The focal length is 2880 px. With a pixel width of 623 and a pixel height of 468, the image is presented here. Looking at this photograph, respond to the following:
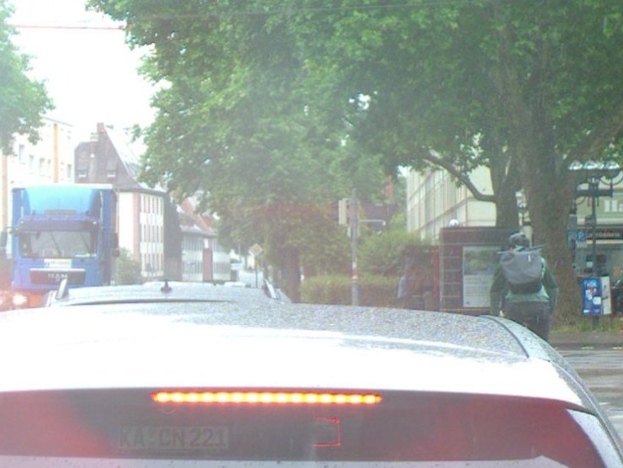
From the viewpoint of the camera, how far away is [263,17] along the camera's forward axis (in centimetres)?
7267

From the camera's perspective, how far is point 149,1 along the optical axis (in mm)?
64220

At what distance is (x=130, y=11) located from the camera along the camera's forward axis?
6825 cm

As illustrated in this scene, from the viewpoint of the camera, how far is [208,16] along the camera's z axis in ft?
228

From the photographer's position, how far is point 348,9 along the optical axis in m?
61.5

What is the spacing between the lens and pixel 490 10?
7224 centimetres
